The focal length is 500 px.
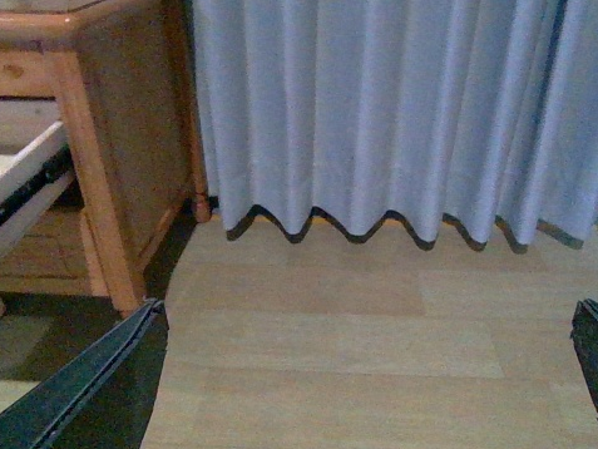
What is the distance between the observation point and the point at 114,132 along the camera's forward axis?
2.073 ft

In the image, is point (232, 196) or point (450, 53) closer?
point (450, 53)

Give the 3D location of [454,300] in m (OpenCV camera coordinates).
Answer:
(0.290, 0.141, 0.920)

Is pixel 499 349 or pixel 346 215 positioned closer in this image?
pixel 499 349

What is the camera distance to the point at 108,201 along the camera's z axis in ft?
2.03

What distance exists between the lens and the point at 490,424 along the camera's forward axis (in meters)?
0.69

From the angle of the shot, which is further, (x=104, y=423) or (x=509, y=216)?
(x=509, y=216)

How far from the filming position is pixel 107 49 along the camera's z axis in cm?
59.4

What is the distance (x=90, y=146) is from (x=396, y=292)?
59.8 centimetres

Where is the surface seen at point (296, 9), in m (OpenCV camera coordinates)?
(-0.004, -0.343, 0.783)

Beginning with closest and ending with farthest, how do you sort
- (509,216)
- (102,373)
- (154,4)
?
(102,373)
(154,4)
(509,216)

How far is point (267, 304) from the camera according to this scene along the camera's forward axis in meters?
0.92

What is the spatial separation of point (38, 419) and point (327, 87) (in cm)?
84.5

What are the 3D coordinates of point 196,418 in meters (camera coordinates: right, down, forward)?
(-0.143, 0.272, 0.717)

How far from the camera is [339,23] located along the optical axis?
2.638 feet

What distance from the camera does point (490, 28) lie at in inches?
29.85

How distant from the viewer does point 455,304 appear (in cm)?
91.0

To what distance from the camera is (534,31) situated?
2.363 ft

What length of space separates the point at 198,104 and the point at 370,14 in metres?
0.35

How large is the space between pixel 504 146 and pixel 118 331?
0.82 m

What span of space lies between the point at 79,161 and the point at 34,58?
4.70 inches

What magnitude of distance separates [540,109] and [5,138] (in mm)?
798

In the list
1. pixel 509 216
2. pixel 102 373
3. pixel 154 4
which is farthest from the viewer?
pixel 509 216
